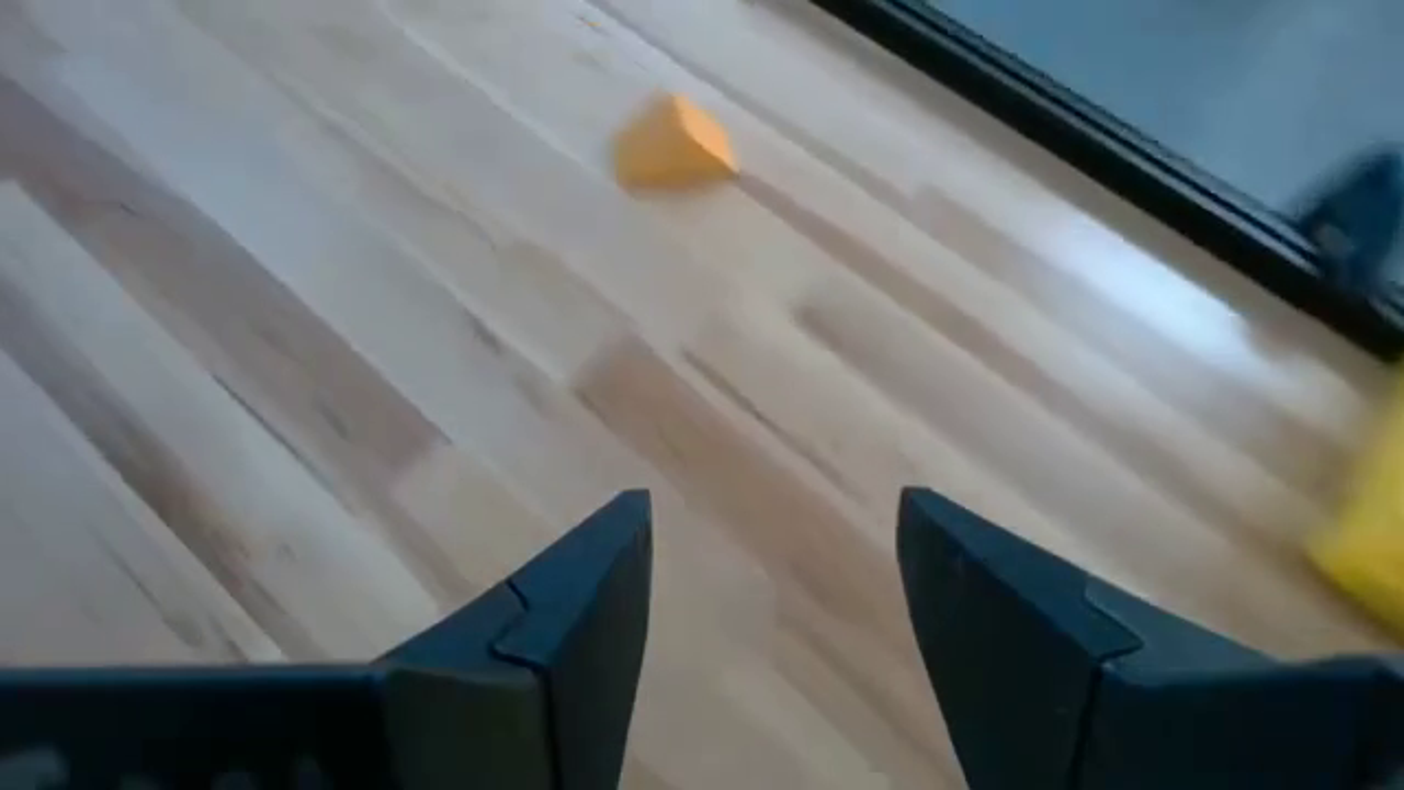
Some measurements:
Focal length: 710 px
To grasp the orange block at <674, 154>, the gripper must open about 5 cm.
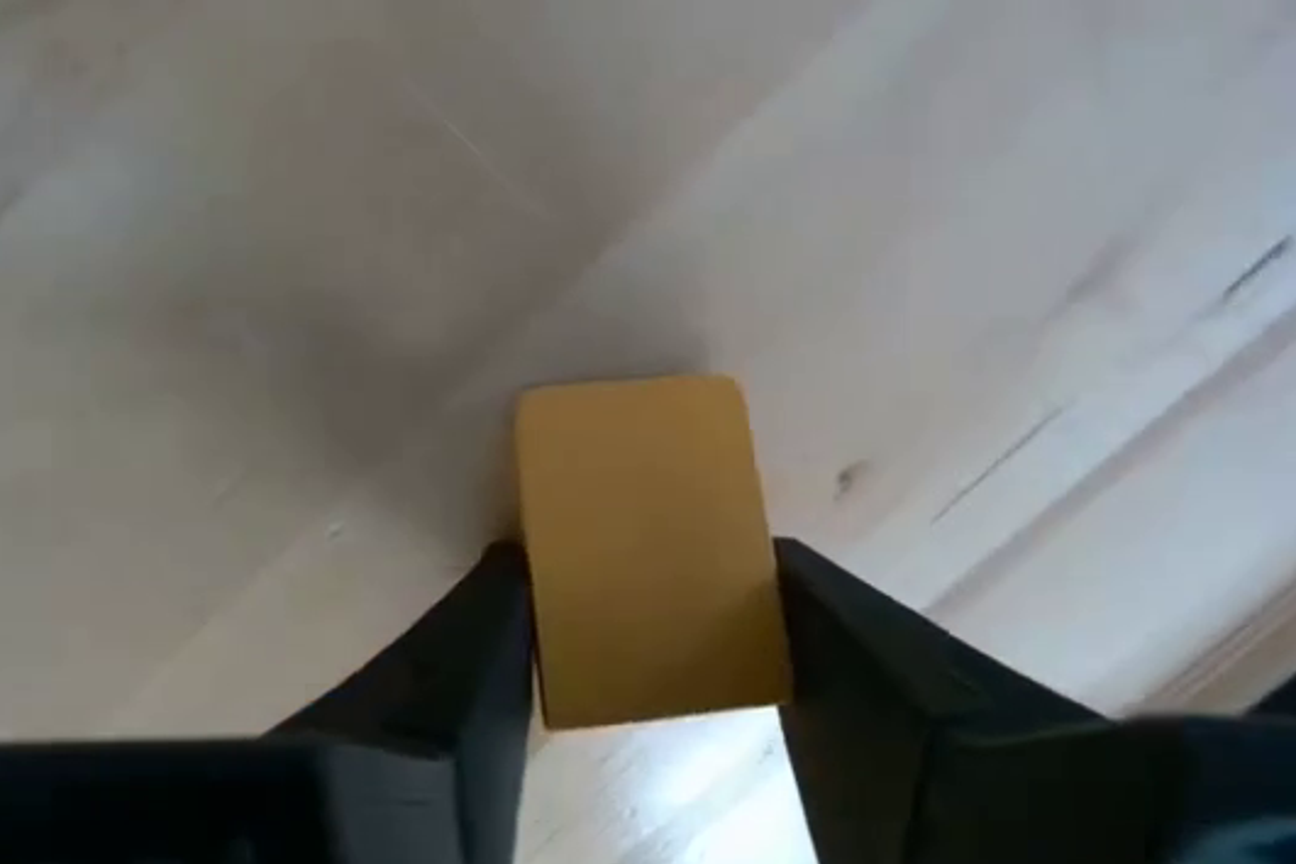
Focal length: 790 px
To grasp the small orange block at <643, 504>, the gripper must open about 3 cm.
